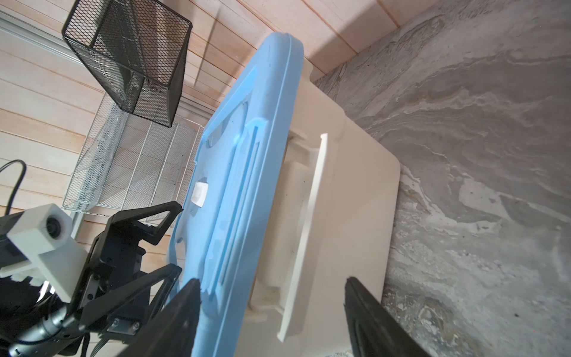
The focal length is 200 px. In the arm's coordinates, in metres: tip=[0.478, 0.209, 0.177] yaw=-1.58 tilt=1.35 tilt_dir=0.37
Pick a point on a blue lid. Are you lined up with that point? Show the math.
Blue lid: pixel (236, 184)
Spot straight below the gripper: (300, 292)
Gap right in the picture ≈ -0.008 m
Gap up in the picture ≈ 0.055 m
Picture right, in the arm's axes = (cos(yaw), sin(yaw)) = (cos(-1.58), sin(-1.58)) = (-0.009, -1.000)
Picture up, in the arm's axes = (-sin(yaw), cos(yaw)) = (1.000, -0.009)
Move = gap right × picture right + gap up × picture up = -0.008 × (-0.009, -1.000) + 0.055 × (1.000, -0.009) = (0.055, 0.008) m
Target = tip + move = (0.478, 0.209) + (0.055, 0.008) = (0.533, 0.217) m
Distance to move = √(0.055² + 0.008²) = 0.056 m
Lined up (within 0.02 m)? 0.056 ≥ 0.02, so no
